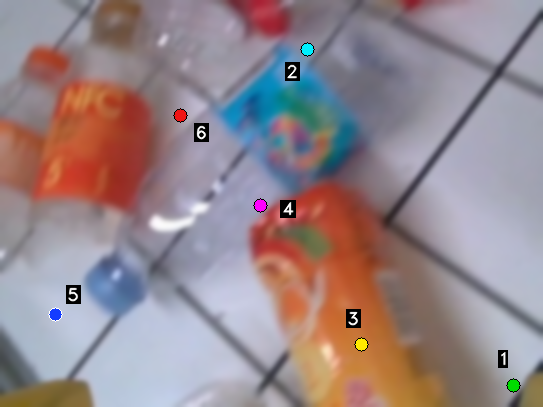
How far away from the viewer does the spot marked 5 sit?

40.5 cm

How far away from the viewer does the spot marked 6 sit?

41.2 cm

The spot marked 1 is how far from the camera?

28.3 cm

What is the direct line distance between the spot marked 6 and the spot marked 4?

9.7 cm

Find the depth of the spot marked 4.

35.6 cm

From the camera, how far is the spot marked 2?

37.9 cm

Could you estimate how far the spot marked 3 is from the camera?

25.6 cm

